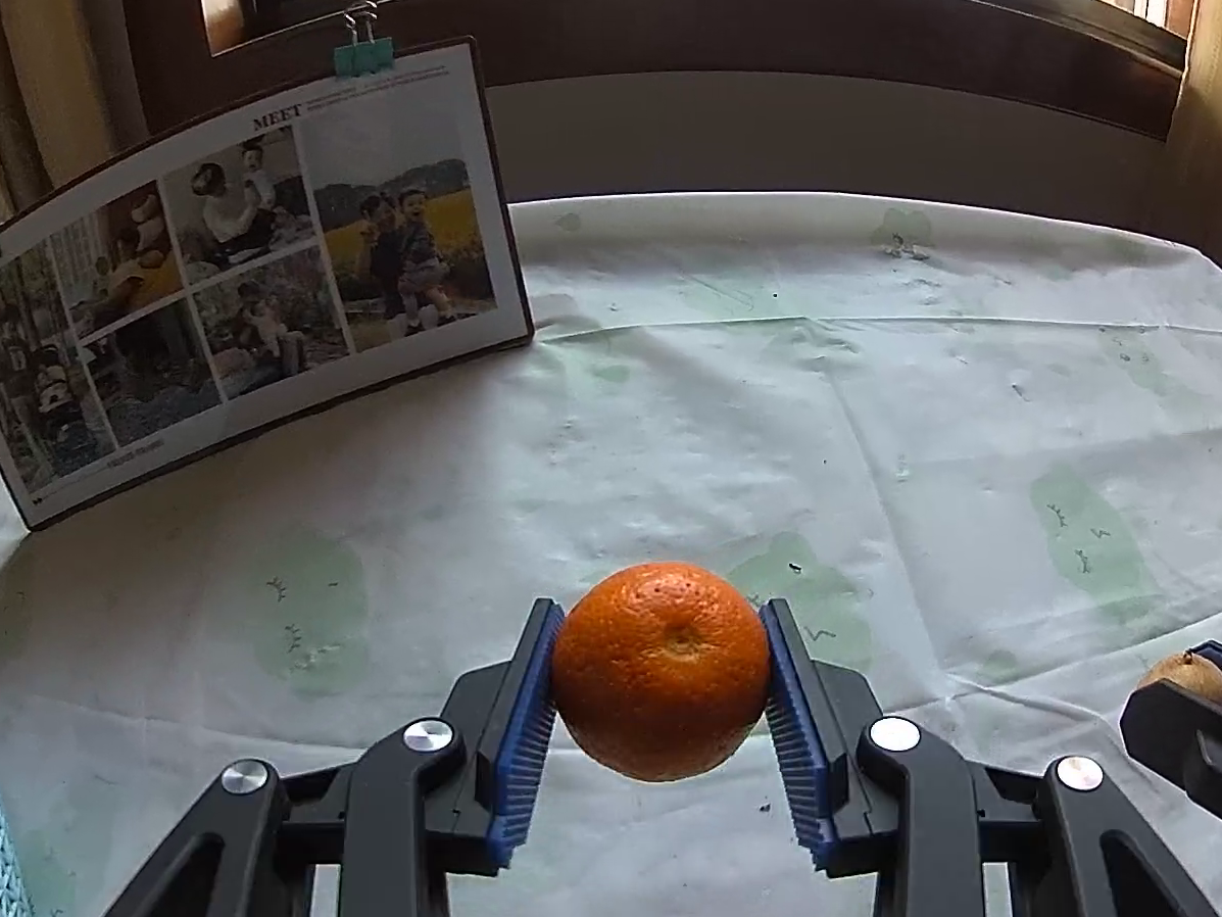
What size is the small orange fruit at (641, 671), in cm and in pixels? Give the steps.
Actual size ≈ 3.6 cm
Edge pixels: (552, 671), (768, 671)
Size in the image = 768 − 552 = 216 px
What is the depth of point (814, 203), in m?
0.348
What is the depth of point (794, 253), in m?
0.336
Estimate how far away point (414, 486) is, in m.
0.220
